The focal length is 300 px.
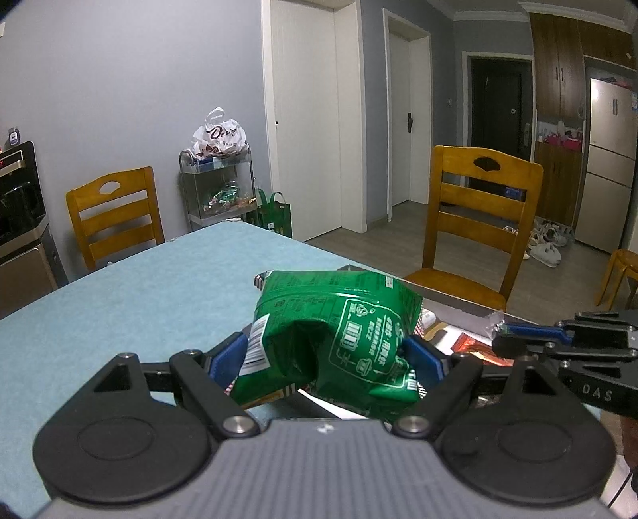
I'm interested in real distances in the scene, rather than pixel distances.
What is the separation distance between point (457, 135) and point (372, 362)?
4.282 meters

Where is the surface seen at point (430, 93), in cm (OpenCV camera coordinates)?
(123.3, -194.9, 282.9)

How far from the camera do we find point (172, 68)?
1.108 meters

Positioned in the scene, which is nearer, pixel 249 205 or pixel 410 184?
pixel 249 205

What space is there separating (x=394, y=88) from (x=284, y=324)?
3.252 meters

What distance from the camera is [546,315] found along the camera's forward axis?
4.837 feet

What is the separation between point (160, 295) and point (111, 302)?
101 mm

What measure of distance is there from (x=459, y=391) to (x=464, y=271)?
2.180 metres

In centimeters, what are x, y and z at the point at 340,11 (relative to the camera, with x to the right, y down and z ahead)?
(15.3, -207.9, 177.8)

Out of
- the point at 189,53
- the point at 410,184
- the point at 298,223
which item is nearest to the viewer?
the point at 189,53

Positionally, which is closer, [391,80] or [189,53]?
[189,53]

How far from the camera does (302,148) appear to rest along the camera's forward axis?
2.015 metres

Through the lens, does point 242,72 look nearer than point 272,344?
No

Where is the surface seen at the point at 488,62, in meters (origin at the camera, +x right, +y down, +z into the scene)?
(2.183, -2.645, 2.769)

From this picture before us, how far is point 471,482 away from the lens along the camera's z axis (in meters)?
0.038

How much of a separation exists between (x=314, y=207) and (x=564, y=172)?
9.459 feet

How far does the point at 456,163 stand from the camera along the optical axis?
3.312ft

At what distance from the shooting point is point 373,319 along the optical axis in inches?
4.71

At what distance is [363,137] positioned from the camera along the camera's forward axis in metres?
2.285

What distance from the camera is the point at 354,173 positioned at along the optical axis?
243.1 centimetres

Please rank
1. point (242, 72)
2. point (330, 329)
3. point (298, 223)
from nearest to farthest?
point (330, 329), point (242, 72), point (298, 223)

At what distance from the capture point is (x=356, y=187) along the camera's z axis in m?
2.477

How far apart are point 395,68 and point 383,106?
67.7cm
